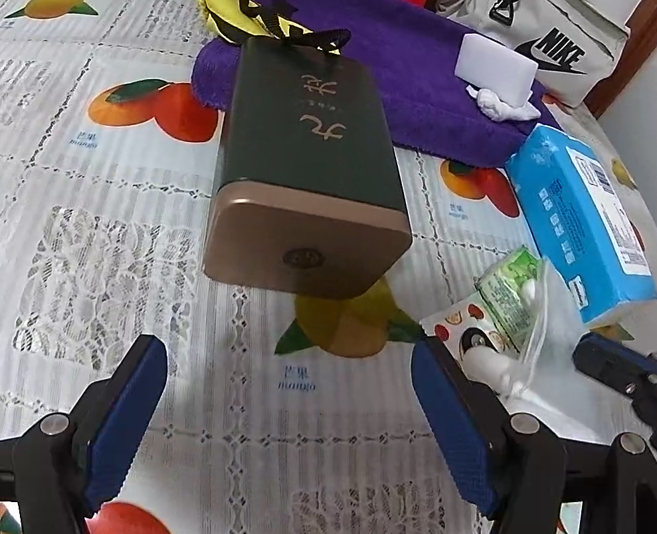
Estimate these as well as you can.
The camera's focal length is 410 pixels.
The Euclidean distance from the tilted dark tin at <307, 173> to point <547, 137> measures 23.4 centimeters.
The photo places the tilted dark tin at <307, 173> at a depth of 15.4 centimeters.
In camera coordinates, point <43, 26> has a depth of 22.2 centimeters.
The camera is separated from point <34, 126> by 18.1 centimeters.
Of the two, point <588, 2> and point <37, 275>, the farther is point <588, 2>.
